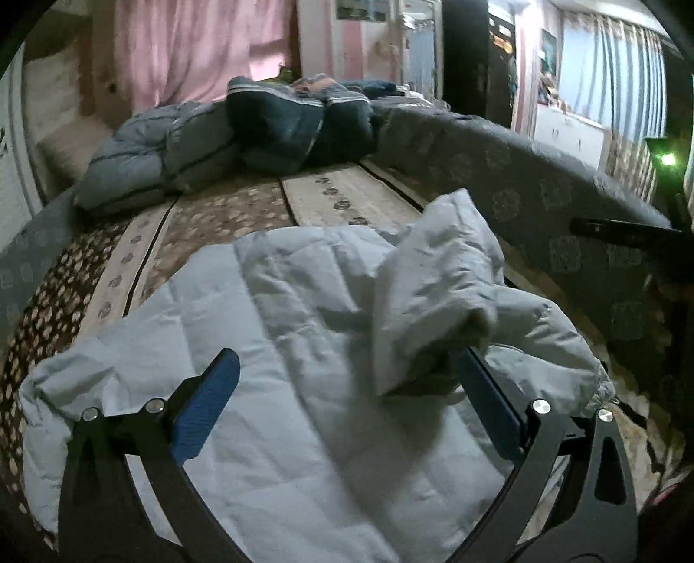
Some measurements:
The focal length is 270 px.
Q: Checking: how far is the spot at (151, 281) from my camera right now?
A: 0.483 m.
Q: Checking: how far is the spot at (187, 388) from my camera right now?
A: 0.074 m.
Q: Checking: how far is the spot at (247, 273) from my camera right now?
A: 0.370 m.
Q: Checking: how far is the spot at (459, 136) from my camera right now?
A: 0.559 m.
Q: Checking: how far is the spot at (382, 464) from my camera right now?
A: 0.183 m.
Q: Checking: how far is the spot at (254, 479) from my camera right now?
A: 0.168 m.
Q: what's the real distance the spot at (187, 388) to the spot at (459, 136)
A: 0.708 m.
